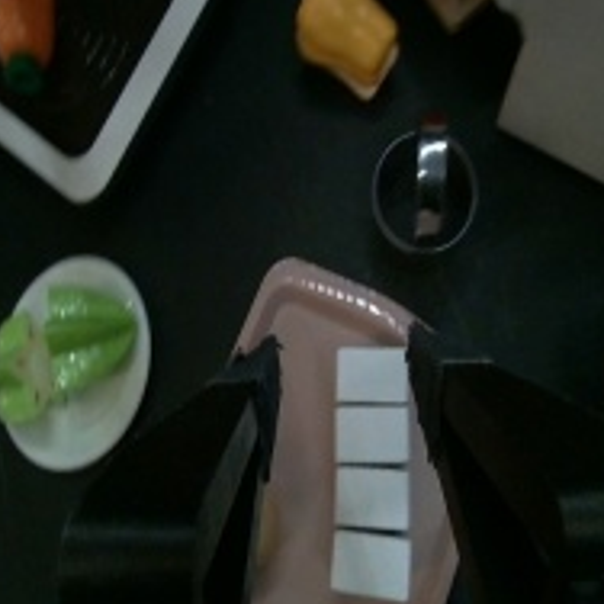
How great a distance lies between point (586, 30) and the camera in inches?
8.56

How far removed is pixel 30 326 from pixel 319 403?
0.17 metres

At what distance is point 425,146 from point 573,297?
0.11 m

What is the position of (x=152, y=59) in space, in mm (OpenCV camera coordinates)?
(-91, -111, 310)

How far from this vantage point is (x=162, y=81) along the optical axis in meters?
0.31

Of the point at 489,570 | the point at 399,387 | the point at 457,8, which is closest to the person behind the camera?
the point at 489,570

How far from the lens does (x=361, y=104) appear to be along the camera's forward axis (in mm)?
323

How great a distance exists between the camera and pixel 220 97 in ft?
1.11

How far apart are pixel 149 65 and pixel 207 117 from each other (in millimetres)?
43

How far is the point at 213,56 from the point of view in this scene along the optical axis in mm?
346

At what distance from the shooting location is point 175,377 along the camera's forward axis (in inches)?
11.87

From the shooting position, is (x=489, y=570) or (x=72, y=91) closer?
(x=489, y=570)

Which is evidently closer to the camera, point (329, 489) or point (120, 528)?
point (120, 528)

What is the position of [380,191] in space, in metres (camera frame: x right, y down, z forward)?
(0.045, -0.048, 0.288)

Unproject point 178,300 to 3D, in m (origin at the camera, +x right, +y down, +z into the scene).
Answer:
(-0.075, -0.001, 0.312)

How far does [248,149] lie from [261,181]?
2.0cm

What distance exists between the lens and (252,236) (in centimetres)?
31.4

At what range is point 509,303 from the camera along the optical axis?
283 mm

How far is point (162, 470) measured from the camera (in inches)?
3.34

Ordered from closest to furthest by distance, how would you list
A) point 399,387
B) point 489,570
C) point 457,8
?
1. point 489,570
2. point 399,387
3. point 457,8

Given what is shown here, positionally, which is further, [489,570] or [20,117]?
[20,117]

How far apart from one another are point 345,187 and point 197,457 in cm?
23.9

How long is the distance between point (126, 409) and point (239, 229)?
104 mm
